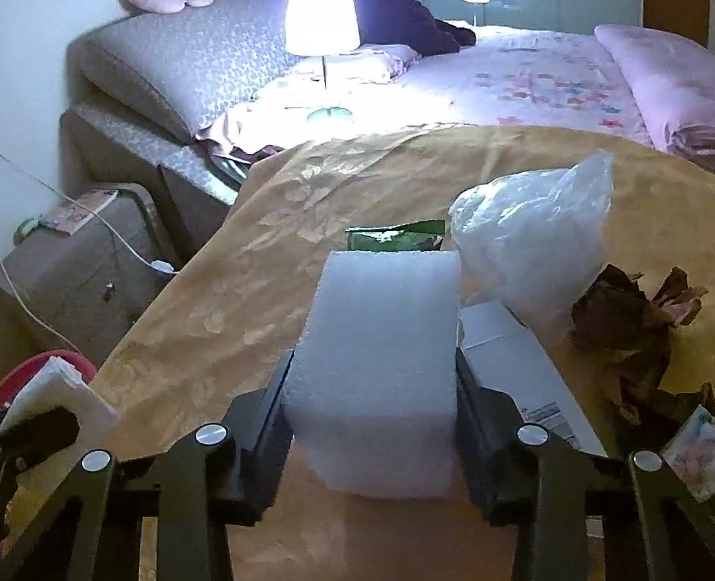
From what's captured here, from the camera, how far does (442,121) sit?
0.77 meters

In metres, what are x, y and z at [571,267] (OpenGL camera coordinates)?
(0.086, 0.008, -0.144)

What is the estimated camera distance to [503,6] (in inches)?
102.47

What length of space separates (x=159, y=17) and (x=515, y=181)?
1281mm

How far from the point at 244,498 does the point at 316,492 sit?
0.305 ft

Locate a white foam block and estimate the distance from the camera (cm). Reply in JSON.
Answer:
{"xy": [383, 350], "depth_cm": 10.2}

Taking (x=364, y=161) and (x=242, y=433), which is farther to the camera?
(x=364, y=161)

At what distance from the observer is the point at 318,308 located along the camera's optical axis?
0.12 metres

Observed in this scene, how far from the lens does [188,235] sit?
99.8 centimetres

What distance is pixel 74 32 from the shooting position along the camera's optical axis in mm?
802

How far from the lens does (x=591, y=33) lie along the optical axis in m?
2.40

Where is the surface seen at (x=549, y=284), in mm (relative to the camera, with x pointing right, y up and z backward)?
(79, 2, -150)

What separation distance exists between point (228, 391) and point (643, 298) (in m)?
0.20

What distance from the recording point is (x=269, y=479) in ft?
0.26

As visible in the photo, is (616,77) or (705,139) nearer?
(705,139)

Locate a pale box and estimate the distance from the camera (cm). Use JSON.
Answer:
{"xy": [525, 376], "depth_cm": 13.9}

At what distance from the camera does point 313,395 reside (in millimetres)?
95

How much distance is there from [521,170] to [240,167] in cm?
72.8

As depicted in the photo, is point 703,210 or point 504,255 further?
point 703,210
